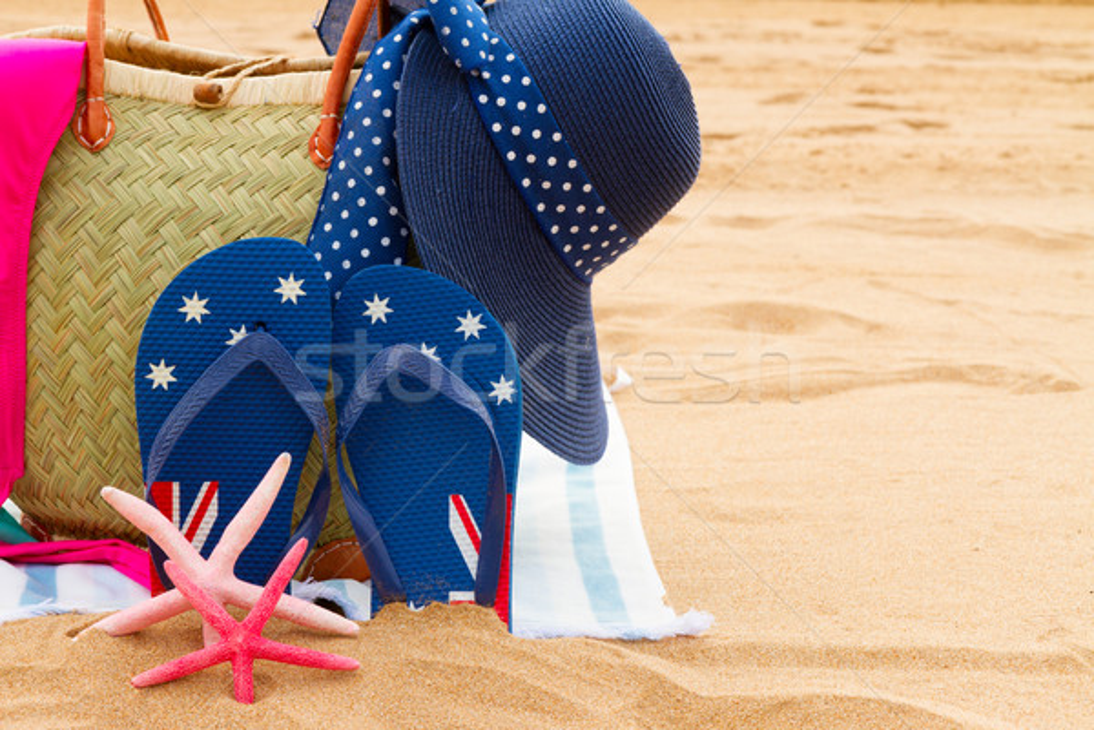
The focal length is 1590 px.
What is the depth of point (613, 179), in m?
0.96
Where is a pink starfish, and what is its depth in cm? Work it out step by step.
Pixel: (214, 566)
Edge pixels: (103, 497), (356, 625)
Apparent size = √((356 − 103)² + (625 − 497)²) = 284 px
Actual size ≈ 15.4 cm
Distance from the camera = focal length × actual size / apparent size = 1590 × 15.4 / 284 = 86.2 cm
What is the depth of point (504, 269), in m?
0.96
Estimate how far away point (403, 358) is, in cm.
89.2
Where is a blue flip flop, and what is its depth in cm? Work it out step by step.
Pixel: (427, 435)
Edge pixels: (402, 267), (449, 599)
Apparent size = √((449 − 402)² + (599 − 267)²) = 335 px
Actual size ≈ 19.4 cm
Distance from the camera = focal length × actual size / apparent size = 1590 × 19.4 / 335 = 92.1 cm
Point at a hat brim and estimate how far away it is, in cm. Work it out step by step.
Pixel: (500, 254)
Edge pixels: (412, 46), (598, 458)
Apparent size = √((598 − 412)² + (458 − 46)²) = 452 px
Actual size ≈ 27.1 cm
Distance from the camera = focal length × actual size / apparent size = 1590 × 27.1 / 452 = 95.3 cm
